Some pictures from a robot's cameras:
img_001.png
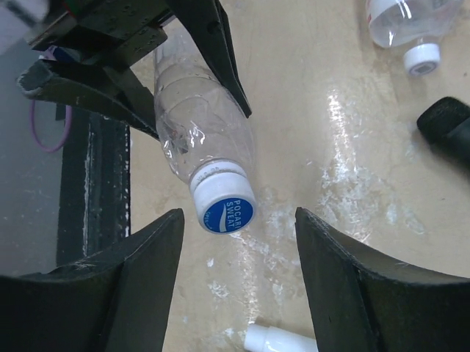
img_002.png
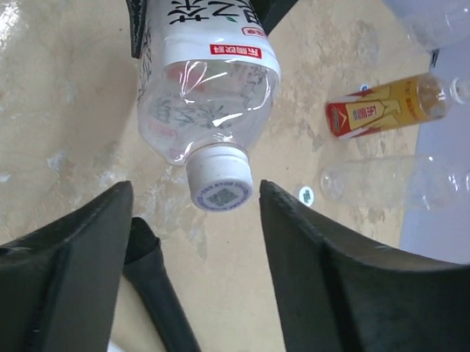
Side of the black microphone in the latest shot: left.
